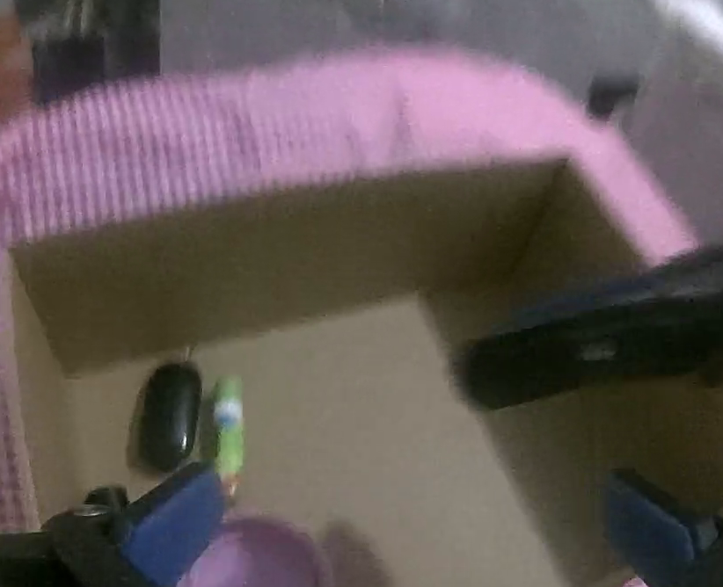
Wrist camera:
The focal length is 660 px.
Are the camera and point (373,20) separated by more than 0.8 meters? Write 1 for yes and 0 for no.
1
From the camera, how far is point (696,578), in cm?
7.2 centimeters
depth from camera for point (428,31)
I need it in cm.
152.8 centimeters
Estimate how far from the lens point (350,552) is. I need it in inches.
12.1 inches
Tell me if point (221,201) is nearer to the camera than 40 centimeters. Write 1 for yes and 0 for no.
1
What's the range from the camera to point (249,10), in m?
1.452 meters
